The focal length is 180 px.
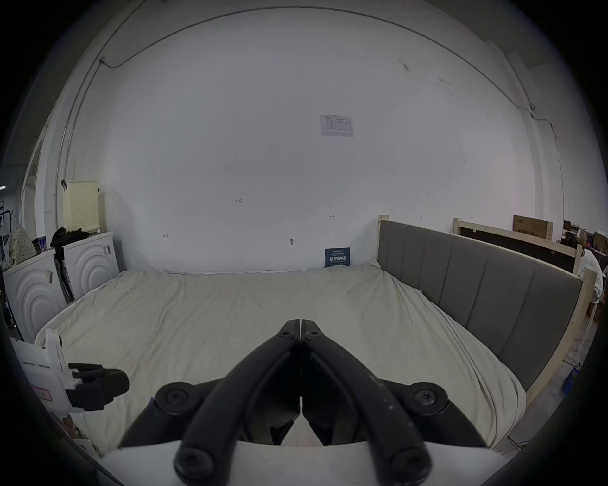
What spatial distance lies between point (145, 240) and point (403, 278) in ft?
6.030

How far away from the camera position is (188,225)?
43.82 inches

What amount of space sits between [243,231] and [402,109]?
5.106ft

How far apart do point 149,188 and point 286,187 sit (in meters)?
1.101

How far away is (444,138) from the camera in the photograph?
1085 millimetres

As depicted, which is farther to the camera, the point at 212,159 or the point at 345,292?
the point at 212,159

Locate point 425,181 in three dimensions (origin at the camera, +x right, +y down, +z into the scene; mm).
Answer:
(956, -489, 1162)

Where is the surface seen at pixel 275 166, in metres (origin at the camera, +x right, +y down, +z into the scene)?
(-0.185, -0.500, 1.086)

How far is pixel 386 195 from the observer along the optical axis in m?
1.171

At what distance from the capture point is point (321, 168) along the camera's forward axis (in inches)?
43.73

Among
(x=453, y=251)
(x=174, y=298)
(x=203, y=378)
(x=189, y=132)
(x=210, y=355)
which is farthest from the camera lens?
(x=189, y=132)

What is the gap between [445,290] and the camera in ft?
1.658

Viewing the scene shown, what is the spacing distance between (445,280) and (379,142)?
1.038 metres

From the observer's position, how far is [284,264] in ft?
3.990

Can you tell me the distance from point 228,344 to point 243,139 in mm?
1164

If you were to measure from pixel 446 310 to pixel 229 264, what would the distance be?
1.250m

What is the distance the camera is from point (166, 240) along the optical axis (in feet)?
3.674

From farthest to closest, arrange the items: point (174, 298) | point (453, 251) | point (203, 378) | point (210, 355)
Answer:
point (174, 298) → point (453, 251) → point (210, 355) → point (203, 378)

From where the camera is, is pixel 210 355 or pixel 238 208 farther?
pixel 238 208

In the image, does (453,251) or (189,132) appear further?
(189,132)

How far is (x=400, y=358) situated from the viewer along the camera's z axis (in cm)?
37.9

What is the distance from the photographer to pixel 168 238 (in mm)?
1118

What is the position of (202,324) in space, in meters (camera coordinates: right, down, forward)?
(-0.373, 0.298, 0.550)
